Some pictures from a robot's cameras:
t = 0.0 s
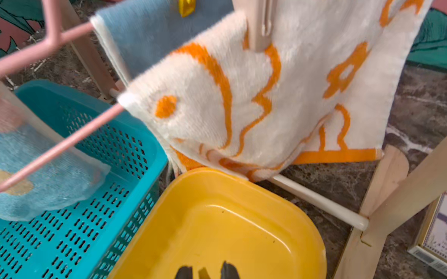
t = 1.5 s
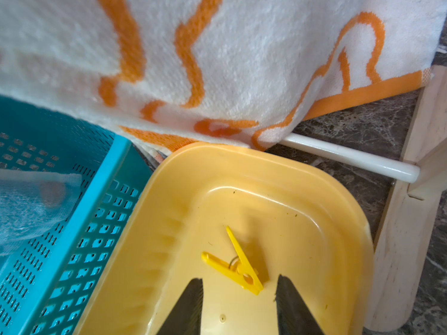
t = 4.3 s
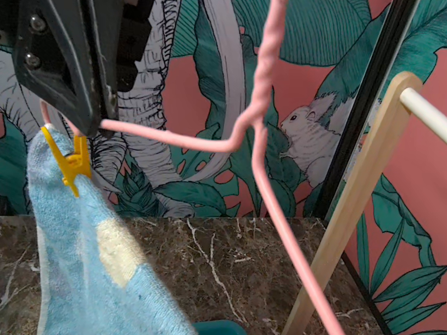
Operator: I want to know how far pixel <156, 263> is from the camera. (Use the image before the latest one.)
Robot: 7.5 inches
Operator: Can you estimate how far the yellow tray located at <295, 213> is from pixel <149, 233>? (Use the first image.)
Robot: 5.7 inches
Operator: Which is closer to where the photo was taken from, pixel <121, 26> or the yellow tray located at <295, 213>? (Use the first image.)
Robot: pixel <121, 26>
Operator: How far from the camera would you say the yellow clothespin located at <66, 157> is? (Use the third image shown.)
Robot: 10.3 inches
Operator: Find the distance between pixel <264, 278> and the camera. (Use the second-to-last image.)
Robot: 6.7 inches
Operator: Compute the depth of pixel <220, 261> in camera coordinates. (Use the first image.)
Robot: 11.3 inches
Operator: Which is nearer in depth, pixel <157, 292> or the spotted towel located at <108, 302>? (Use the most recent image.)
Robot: pixel <157, 292>
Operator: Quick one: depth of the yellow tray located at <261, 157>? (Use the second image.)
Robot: 5.8 inches
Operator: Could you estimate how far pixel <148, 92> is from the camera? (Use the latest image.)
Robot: 28.0 inches
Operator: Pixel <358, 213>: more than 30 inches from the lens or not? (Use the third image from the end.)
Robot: no
